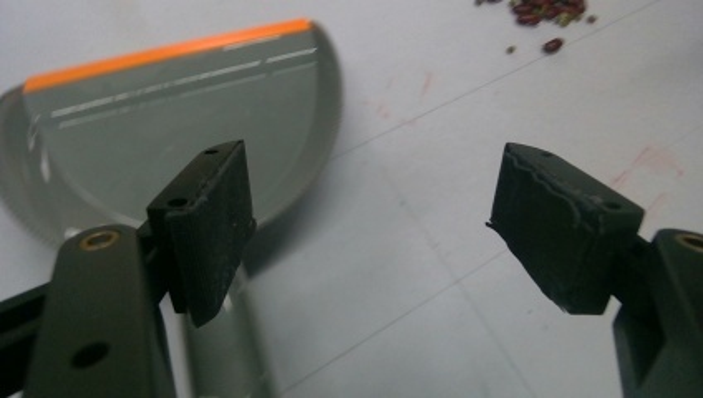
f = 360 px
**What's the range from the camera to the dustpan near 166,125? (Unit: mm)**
207 millimetres.

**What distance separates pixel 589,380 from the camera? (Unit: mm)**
168 millimetres.

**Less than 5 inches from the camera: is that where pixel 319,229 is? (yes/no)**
No.

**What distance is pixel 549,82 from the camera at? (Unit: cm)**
23.4 centimetres.

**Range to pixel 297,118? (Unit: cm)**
21.5 centimetres.

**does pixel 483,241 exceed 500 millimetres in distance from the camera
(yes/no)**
No.

